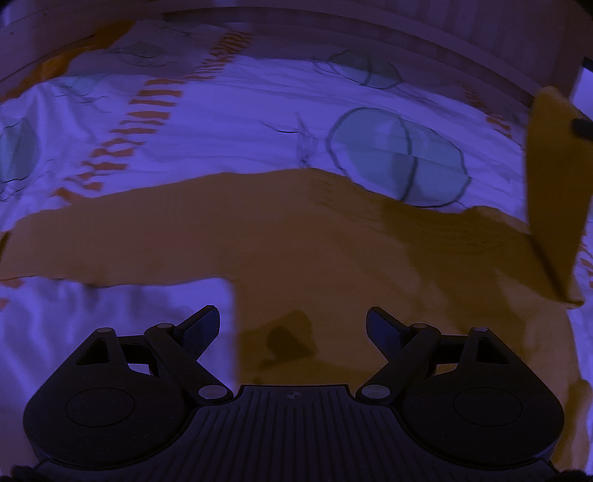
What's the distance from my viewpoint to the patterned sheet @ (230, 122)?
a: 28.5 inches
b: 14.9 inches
b
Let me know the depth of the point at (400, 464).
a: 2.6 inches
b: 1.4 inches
b
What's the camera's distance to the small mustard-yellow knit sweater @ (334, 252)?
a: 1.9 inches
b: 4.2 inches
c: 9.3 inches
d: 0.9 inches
c
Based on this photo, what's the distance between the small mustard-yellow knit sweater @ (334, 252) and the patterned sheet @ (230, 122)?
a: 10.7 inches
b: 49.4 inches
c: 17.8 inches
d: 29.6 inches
a
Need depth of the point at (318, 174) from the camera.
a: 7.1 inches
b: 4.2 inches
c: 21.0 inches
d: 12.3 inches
d
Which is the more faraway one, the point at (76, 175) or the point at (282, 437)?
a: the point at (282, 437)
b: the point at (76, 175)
b
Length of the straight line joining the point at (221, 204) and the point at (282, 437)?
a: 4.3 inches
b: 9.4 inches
b
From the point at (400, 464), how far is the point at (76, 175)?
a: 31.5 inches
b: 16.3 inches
b
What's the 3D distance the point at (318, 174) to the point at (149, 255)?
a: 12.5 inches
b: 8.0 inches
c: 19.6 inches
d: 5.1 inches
b
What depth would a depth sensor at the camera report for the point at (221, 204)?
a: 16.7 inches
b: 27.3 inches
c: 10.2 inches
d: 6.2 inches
c
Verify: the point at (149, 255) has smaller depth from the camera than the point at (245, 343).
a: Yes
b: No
b
